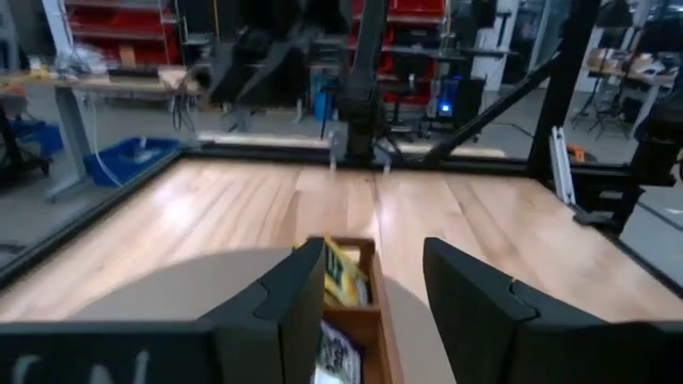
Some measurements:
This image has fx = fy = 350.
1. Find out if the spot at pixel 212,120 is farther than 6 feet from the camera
yes
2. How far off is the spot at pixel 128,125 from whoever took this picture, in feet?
It's about 11 feet away.
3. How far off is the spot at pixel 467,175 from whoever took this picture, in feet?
I'd say 2 feet.
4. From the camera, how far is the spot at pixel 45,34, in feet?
13 feet.
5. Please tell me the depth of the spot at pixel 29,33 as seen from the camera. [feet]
Somewhere near 13 feet.
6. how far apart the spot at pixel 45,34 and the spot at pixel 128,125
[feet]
Looks like 7 feet.
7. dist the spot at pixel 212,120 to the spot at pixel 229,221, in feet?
Roughly 11 feet.
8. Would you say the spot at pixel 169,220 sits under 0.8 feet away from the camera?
no
